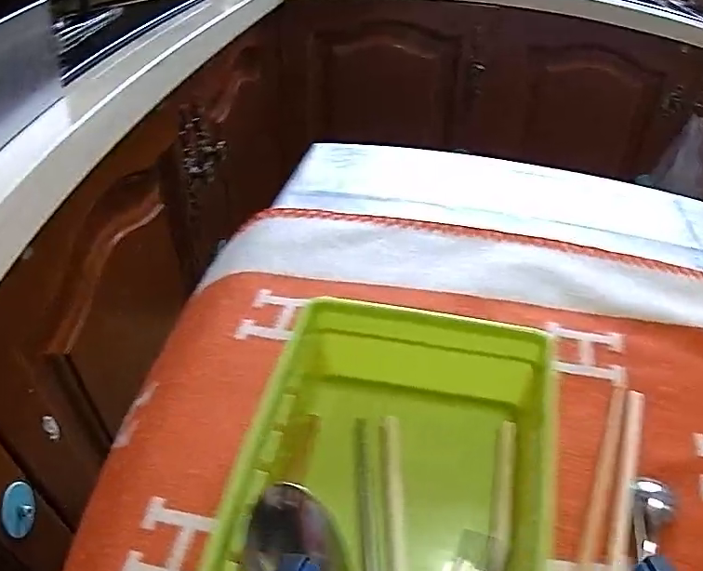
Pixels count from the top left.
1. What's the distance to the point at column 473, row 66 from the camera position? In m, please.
0.919 m.
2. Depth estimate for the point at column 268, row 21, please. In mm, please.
836 mm.
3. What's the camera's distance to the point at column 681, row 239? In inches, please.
16.1 in.
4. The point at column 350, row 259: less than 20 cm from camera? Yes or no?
No.
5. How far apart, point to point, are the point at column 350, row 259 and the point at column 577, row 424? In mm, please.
178 mm.
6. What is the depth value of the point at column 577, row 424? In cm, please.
26.5 cm.
